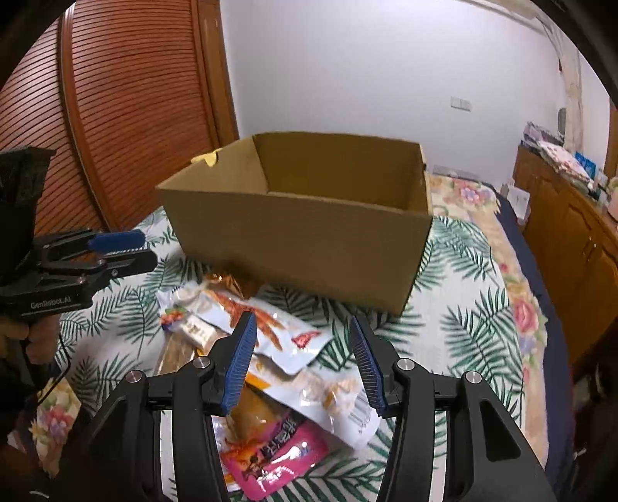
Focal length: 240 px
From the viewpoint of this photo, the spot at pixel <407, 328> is 21.8 cm away.
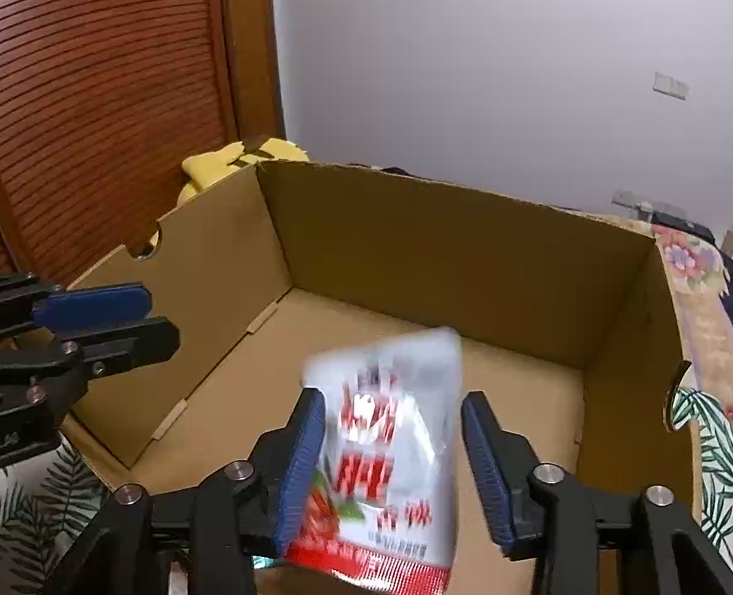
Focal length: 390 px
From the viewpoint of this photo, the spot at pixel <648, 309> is 16.8 cm away.
